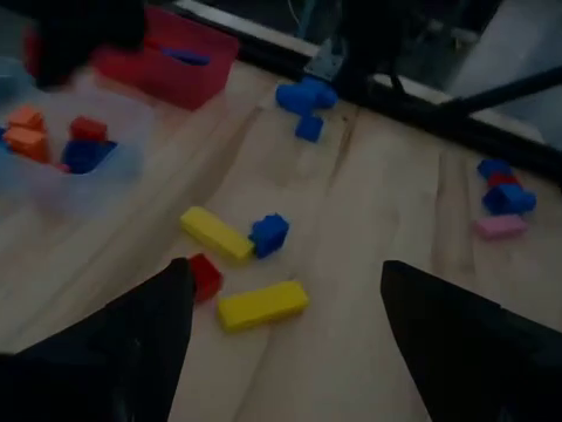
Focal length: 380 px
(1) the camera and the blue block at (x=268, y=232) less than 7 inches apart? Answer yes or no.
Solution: No
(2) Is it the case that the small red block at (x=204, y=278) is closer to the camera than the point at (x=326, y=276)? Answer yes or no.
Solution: Yes
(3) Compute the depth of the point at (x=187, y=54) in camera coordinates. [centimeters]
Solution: 55.2 centimeters
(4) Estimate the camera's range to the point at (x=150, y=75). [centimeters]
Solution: 49.0 centimeters
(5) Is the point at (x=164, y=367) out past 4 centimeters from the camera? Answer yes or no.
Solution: Yes
